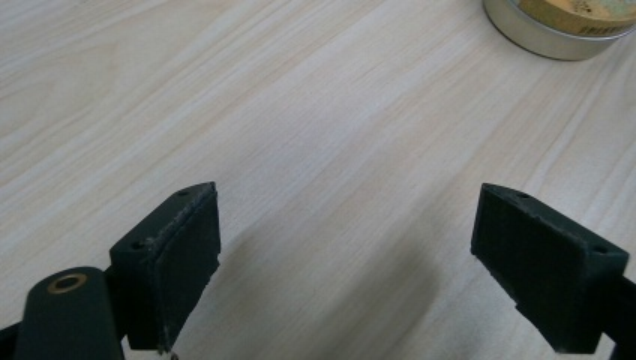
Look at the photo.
The depth of the tin at [560, 30] is fourteen centimetres.
The surface at [195, 27] lies at roughly fifteen centimetres from the camera.
From where the picture was taken, the surface at [92, 128] is about thirteen centimetres away.
From the tin at [560, 30] to the surface at [69, 242] it is twenty-one centimetres.
The camera is separated from the surface at [20, 225] by eleven centimetres.
The depth of the surface at [120, 164] is thirteen centimetres.
From the viewpoint of this photo, the surface at [69, 242] is eleven centimetres away.
